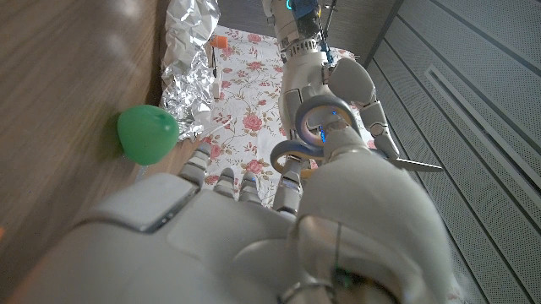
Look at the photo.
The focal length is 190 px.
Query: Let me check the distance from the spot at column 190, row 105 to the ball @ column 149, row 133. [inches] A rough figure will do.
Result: 10 in
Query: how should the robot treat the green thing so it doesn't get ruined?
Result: touch it gently and keep anything sharp away, since it looks like a balloon and could pop.
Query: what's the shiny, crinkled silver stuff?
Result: it looks like a crumpled sheet of aluminum foil.
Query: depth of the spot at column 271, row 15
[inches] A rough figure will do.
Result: 10 in
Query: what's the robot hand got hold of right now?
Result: it's holding a pair of scissors by the grey handles.
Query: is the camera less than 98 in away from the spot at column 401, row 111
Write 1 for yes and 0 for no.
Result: 1
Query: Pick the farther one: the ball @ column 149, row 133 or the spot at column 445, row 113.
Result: The spot at column 445, row 113
